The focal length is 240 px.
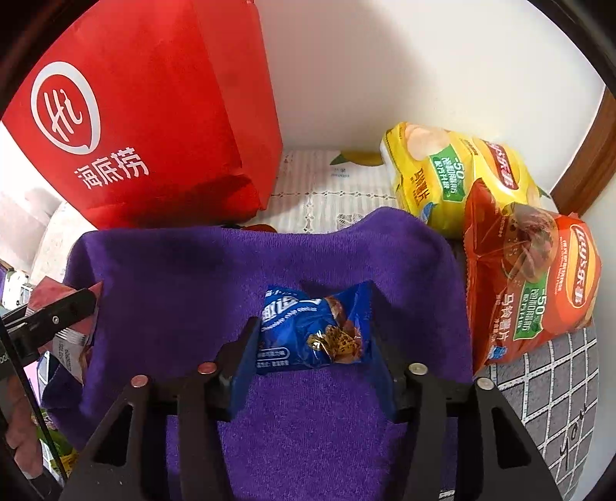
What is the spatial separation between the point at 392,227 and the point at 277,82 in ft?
0.553

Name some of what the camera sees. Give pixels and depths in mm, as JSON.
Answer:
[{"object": "purple towel", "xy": [270, 262], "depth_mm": 146}, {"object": "blue cookie packet", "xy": [308, 332], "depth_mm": 102}]

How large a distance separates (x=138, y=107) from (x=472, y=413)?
19.2 centimetres

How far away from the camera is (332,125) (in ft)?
0.704

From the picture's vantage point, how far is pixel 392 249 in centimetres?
13.3

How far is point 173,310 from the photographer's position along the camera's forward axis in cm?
15.3

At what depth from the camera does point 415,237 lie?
130 mm

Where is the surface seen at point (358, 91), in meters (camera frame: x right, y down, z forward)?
(0.044, -0.162, 0.180)

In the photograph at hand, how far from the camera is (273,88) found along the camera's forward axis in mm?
177

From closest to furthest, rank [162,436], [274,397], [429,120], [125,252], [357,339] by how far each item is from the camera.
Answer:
1. [162,436]
2. [357,339]
3. [274,397]
4. [125,252]
5. [429,120]

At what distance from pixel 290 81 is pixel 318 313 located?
0.662 ft

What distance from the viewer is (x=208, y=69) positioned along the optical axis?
2.89 inches

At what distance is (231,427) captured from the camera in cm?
11.9

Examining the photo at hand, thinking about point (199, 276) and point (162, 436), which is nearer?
point (162, 436)

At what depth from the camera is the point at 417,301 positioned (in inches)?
4.78

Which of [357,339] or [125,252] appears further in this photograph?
[125,252]

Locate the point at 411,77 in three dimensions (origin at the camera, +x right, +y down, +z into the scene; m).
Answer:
(0.093, -0.173, 0.159)

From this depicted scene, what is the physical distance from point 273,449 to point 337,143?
0.275 metres
